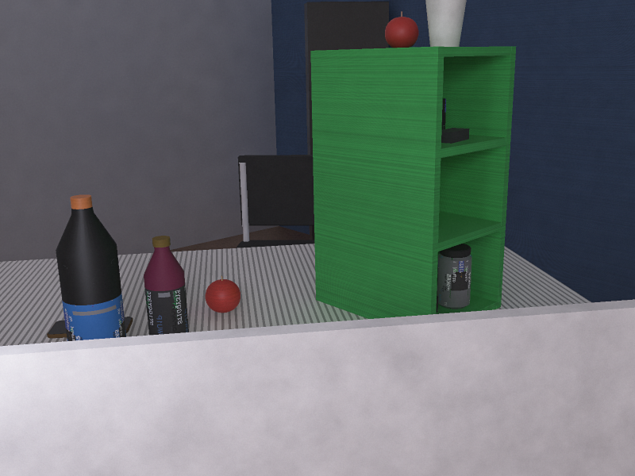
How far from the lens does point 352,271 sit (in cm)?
131.3

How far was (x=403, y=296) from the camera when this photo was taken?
1225 millimetres

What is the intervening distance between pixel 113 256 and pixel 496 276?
75.4cm

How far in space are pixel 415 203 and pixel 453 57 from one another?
0.344 metres

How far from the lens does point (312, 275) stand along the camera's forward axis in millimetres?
1575

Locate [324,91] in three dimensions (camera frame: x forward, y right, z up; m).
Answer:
(1.274, 0.013, 0.285)

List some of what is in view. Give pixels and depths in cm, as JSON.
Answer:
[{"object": "block", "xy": [454, 135], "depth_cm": 118.7}, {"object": "jar", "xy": [454, 277], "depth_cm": 128.2}]

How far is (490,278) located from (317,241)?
36.4cm

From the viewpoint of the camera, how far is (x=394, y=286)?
4.058ft

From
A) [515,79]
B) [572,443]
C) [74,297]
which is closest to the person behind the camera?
[572,443]

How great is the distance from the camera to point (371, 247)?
1.263m

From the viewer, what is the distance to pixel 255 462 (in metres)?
0.622

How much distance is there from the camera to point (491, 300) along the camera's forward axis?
1.350 metres

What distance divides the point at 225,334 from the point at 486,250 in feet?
2.815

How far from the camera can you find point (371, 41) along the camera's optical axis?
3850 millimetres

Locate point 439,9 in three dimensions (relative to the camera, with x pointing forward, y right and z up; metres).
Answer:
(1.188, 0.221, 0.414)

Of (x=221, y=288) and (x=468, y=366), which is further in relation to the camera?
(x=221, y=288)
